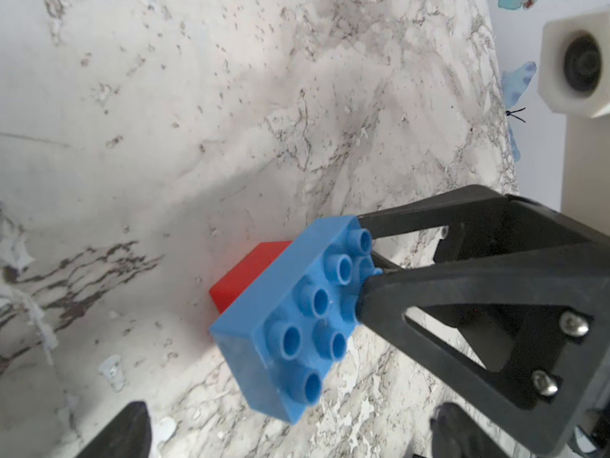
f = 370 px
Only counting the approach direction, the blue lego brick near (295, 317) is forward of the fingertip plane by 19 mm.
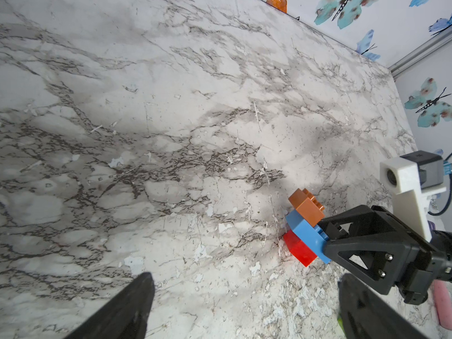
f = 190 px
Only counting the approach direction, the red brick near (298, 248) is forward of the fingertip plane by 101 mm.
